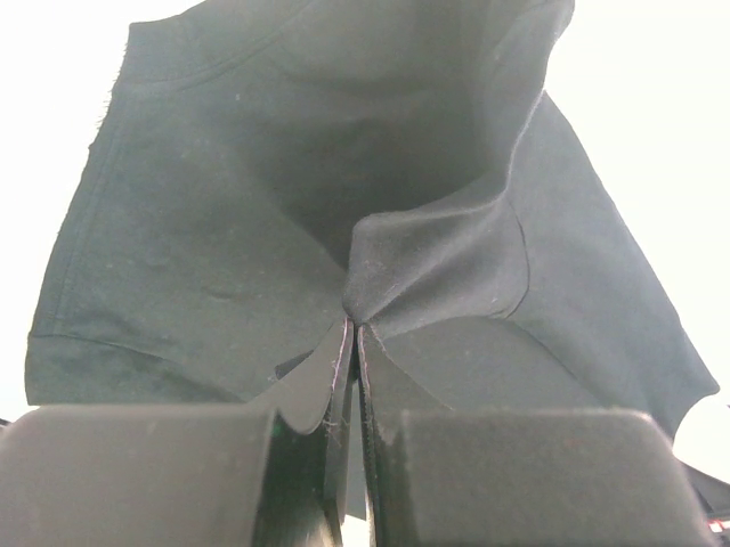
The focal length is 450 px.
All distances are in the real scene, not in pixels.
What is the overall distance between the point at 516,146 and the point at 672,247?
0.805 ft

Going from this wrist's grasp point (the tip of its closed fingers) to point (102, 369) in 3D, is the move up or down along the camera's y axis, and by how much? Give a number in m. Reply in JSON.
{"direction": "down", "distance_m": 0.038}

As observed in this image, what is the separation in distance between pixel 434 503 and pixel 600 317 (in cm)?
43.5

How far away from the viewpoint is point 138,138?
0.739 ft

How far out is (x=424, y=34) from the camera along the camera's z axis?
0.798 ft

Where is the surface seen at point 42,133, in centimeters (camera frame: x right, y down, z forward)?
(-15.0, -6.9, 21.1)

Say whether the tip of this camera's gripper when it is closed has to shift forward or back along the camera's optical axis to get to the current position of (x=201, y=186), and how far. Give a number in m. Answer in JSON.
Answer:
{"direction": "forward", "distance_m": 0.096}

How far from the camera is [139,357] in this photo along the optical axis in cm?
27.7

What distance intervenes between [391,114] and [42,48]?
0.569ft

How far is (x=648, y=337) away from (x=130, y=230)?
47.4cm

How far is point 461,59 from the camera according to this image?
250 mm

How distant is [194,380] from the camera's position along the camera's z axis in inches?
11.73

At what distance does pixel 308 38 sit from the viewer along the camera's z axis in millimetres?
231

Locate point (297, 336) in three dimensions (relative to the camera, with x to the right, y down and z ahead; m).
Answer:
(-0.041, 0.041, 0.310)

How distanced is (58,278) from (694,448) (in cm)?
75.5

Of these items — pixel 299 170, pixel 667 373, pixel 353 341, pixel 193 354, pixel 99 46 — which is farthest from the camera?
pixel 667 373

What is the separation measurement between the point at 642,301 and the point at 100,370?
453mm

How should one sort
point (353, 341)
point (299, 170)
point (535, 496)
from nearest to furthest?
point (535, 496) < point (353, 341) < point (299, 170)

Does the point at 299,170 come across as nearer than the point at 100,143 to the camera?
No

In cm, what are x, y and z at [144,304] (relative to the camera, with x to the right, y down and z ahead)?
(-12.5, 1.6, 26.4)

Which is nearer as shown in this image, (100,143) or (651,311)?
(100,143)

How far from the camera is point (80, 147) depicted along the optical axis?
218 millimetres

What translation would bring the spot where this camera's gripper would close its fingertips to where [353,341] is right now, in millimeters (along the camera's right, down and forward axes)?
(1, 0, -24)

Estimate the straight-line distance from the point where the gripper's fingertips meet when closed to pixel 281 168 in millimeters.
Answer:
140

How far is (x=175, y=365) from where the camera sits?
288 mm

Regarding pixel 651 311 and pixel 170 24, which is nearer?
pixel 170 24

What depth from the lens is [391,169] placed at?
0.28 meters
